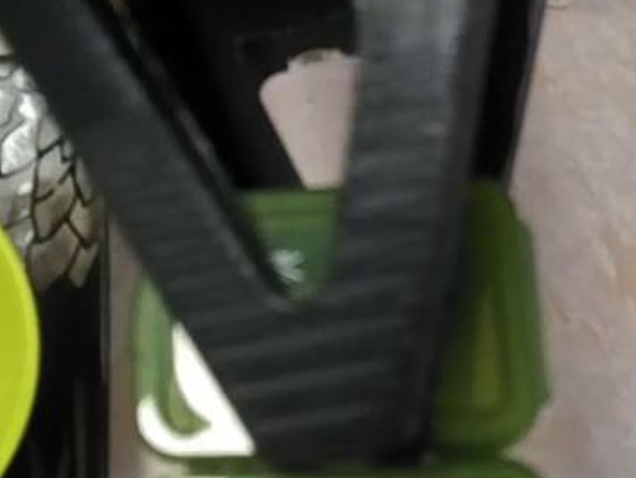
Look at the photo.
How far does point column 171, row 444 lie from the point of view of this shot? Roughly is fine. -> 9 cm.
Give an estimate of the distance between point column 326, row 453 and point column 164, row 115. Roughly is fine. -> 3 cm.
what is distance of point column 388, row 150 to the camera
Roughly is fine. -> 8 cm.
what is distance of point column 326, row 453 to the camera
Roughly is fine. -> 8 cm.
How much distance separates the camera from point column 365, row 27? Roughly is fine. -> 8 cm.
